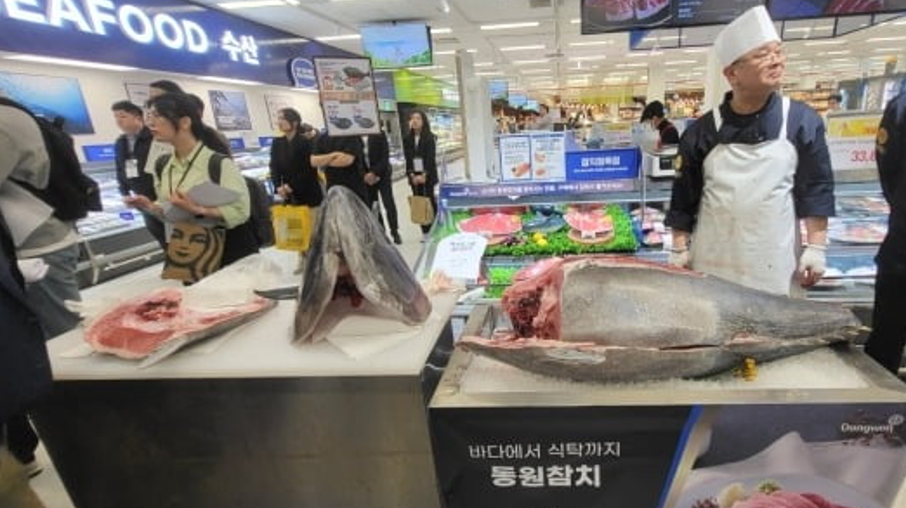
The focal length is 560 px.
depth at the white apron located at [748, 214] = 188.7 centimetres
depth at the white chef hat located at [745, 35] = 177.5 centimetres
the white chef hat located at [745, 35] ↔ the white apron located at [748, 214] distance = 57.3 centimetres
